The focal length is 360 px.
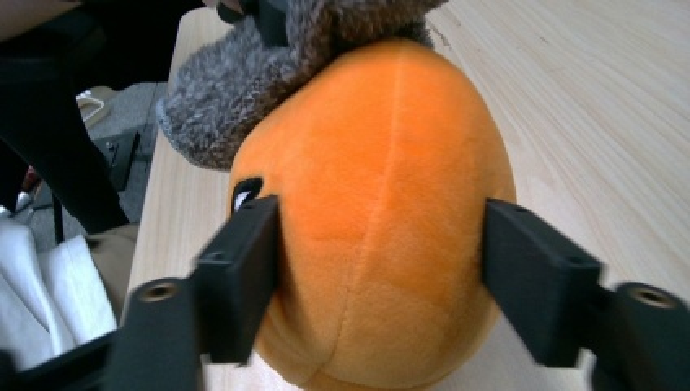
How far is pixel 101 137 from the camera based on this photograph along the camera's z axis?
54.23 inches

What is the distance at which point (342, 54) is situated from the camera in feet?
0.40

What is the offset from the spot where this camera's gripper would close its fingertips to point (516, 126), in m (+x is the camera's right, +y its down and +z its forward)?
(0.113, -0.056, 0.138)

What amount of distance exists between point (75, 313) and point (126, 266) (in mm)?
47

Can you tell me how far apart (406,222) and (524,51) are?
30.2cm

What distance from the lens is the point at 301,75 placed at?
0.12 m

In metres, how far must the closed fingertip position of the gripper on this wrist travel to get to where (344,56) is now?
0.06

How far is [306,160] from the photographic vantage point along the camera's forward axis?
0.09 m

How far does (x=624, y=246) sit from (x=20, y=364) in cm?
37.0

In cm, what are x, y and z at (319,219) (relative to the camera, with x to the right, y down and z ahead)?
(-0.6, 0.5, 8.2)

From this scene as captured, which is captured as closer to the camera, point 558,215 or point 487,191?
point 487,191

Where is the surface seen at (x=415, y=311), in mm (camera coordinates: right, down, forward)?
(16, 26, 78)

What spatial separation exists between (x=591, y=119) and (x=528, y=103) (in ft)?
0.14

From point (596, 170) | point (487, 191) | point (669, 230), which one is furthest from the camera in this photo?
point (596, 170)

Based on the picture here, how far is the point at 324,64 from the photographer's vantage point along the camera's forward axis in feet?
0.40

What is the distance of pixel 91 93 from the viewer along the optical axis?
1550 millimetres

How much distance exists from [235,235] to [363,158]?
33 millimetres

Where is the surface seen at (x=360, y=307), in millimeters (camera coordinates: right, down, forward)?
(3, 24, 77)

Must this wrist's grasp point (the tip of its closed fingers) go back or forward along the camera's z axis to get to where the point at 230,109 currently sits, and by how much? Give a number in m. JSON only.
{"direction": "forward", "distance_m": 0.025}

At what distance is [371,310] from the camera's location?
7.7 centimetres

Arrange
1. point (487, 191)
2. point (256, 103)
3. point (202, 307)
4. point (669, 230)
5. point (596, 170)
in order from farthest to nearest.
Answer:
point (596, 170)
point (669, 230)
point (256, 103)
point (487, 191)
point (202, 307)

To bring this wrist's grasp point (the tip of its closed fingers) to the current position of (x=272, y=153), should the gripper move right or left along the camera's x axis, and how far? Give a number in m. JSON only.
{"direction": "left", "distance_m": 0.029}

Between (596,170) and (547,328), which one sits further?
(596,170)

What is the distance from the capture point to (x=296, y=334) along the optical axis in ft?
0.28

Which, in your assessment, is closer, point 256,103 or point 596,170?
point 256,103

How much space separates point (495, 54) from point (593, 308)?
29.8 centimetres

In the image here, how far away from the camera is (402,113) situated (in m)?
0.09
